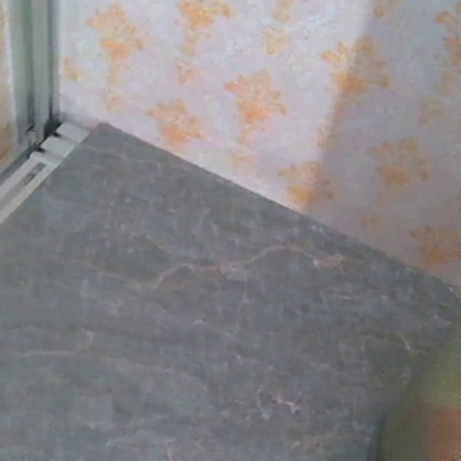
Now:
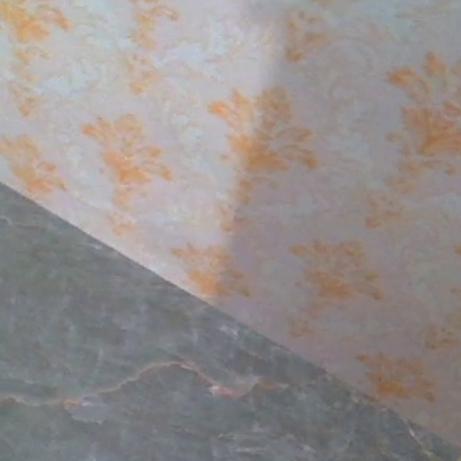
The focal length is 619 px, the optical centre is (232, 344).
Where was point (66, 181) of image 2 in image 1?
[203, 130]
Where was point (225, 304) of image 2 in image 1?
[313, 211]
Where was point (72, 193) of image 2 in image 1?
[205, 140]
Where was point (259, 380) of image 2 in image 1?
[343, 257]
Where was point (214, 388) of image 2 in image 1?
[315, 261]
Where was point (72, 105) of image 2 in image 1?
[221, 70]
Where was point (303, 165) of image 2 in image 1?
[380, 86]
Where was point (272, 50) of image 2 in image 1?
[365, 12]
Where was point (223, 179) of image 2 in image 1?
[324, 106]
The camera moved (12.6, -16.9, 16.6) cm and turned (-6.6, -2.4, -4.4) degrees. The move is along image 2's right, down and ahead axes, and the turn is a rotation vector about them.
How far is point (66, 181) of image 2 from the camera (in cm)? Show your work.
Same point in image 1: (203, 130)
Lens distortion: small
Corrected for the turn = (203, 130) rotated by (6.6, 2.4, 4.4) degrees = (248, 46)
Parallax in x = 248 - 66 = 182 px
Pixels from centre = 248 - 232 = 16 px
Depth = (focal length * move right - pixels from centre * move ahead) / parallax = (619 * 12.6 - 16 * 16.6) / 182 = (7799.4 - 265.6) / 182 = 7533.8 / 182 = 41.4 cm
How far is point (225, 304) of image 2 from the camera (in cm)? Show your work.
Same point in image 1: (313, 211)
Lens distortion: small
Corrected for the turn = (313, 211) rotated by (6.6, 2.4, 4.4) degrees = (356, 141)
Parallax in y = 141 - 304 = -163 px
Pixels from centre = 141 - 344 = -203 px
Depth = (focal length * move down - pixels from centre * move ahead) / parallax = (619 * (-16.9) - (-203) * 16.6) / (-163) = (-10461.1 - (-3369.8)) / (-163) = -7091.3 / (-163) = 43.5 cm
